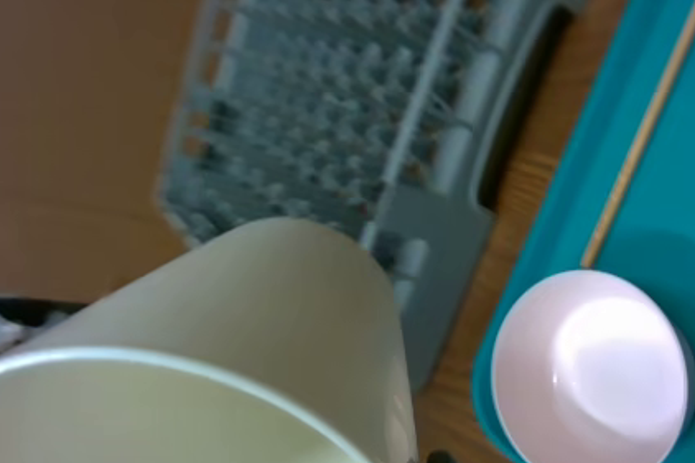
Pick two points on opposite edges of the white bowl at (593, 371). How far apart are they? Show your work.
Physical span ≈ 11.5 cm
Edges: (518, 452), (659, 311)
Span in pixels = sqrt((659 - 518)^2 + (452 - 311)^2) = 199 px
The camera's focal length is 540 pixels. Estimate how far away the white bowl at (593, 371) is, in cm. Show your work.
Depth = focal length * physical span / span in pixels = 540 * 11.5 / 199 = 31.2 cm
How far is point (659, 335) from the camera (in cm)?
29.5
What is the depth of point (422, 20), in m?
0.476
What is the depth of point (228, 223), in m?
0.678
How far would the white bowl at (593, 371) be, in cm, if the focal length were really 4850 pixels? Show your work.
Depth = focal length * physical span / span in pixels = 4850 * 11.5 / 199 = 280.3 cm
